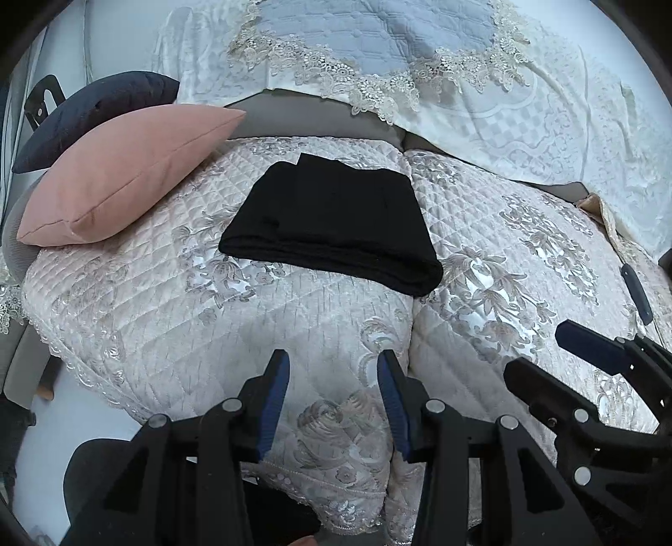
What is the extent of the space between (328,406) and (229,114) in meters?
0.506

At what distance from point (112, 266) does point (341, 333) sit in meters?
0.286

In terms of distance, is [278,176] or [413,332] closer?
[413,332]

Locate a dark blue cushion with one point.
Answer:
[95,114]

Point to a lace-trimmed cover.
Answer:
(377,43)

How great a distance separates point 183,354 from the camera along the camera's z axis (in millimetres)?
176

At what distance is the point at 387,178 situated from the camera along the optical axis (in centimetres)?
33.6

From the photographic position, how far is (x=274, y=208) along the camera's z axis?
0.840 ft

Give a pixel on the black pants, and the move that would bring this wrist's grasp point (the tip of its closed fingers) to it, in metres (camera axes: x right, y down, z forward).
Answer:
(332, 223), offset (0.002, -0.098, 0.112)

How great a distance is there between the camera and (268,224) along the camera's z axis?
9.49 inches

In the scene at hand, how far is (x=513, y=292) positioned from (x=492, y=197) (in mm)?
238

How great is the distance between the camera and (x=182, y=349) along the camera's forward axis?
0.178 metres

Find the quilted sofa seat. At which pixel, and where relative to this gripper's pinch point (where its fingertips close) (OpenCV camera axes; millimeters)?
(169, 302), offset (-150, -23, 74)

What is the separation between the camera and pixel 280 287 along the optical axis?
8.78 inches

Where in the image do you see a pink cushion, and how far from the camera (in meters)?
(126, 172), 0.218 meters

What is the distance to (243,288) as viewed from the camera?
0.719 ft

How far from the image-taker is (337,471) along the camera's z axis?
14.3 centimetres

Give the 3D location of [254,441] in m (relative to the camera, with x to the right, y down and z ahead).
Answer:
(-0.023, 0.046, 0.065)

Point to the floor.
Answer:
[41, 453]

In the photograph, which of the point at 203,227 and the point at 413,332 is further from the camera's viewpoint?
the point at 203,227

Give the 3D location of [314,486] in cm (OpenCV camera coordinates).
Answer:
(-1.2, 13.7, 14.1)

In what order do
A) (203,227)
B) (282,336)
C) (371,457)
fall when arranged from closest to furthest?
(371,457) < (282,336) < (203,227)

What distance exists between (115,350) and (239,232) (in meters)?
0.169
